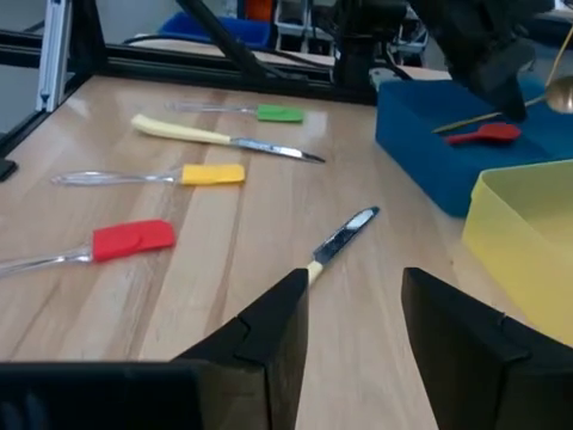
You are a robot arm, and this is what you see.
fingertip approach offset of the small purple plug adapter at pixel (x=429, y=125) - not in this picture
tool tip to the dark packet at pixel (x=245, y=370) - no dark packet in this image
tool tip to the yellow-handled knife at pixel (x=342, y=234) along axis - 22 centimeters
